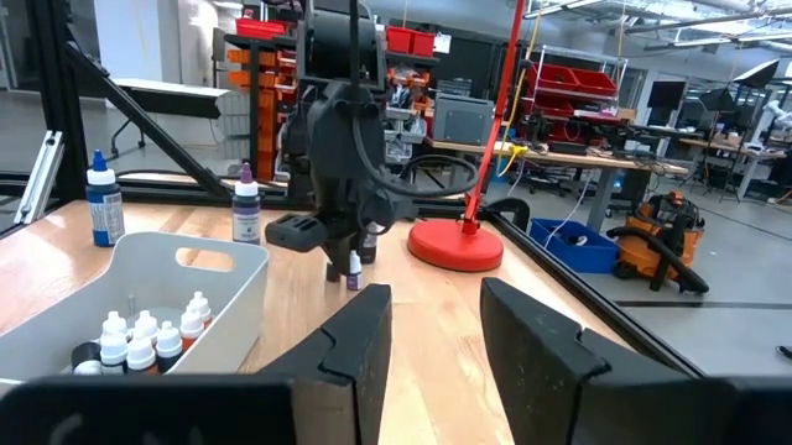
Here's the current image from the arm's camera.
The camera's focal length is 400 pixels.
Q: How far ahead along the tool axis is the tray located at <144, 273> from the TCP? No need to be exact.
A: 23 centimetres.
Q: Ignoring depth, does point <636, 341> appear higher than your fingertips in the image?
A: No.
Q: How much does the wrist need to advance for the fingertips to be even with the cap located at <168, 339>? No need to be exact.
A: 15 centimetres.
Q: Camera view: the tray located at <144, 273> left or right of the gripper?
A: Left.
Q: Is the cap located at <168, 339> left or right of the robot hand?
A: Left.
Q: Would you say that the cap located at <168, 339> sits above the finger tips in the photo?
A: No.
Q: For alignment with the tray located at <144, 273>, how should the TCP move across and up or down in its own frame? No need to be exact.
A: Left by 25 centimetres, down by 11 centimetres.
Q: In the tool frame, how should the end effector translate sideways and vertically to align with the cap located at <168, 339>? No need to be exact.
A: Left by 18 centimetres, down by 13 centimetres.
